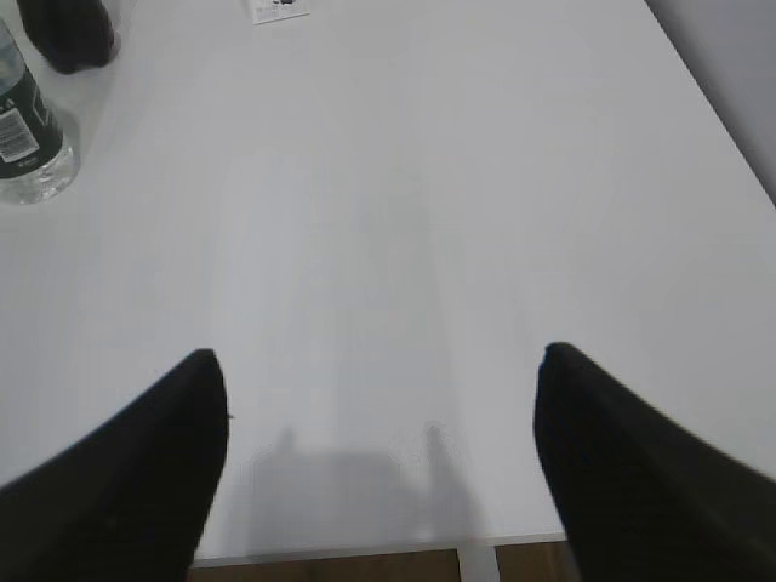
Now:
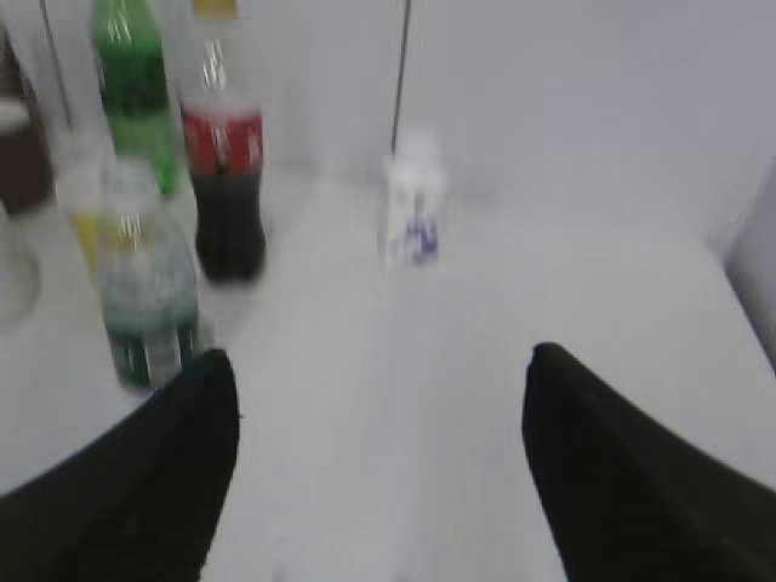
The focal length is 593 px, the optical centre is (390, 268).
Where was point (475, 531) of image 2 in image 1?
[392, 240]
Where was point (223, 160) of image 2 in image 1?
out of view
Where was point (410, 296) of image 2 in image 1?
[288, 41]
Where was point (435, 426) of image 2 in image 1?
[338, 159]
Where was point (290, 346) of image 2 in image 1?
[165, 117]
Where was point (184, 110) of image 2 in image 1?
out of view
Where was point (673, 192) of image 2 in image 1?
out of view
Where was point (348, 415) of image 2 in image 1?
[244, 169]
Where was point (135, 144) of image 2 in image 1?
out of view
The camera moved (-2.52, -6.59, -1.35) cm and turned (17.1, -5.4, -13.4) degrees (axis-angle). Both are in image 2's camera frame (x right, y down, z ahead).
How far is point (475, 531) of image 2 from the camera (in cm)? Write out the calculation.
In image 1: (392, 240)
Lens distortion: small
Corrected for the turn = (392, 240) rotated by (-17.1, 5.4, 13.4) degrees = (434, 427)
Disparity in y = 427 - 531 = -104 px
Pixels from centre = 427 - 268 = 159 px
Depth = (focal length * move down - pixels from centre * move ahead) / disparity = (593 * (-6.59) - 159 * (-1.35)) / (-104) = (-3907.87 - (-214.65)) / (-104) = -3693.22 / (-104) = 35.5 cm
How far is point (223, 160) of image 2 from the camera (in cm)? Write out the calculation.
In image 1: out of view, so can't triangulate
Estimated depth: about 44.5 cm
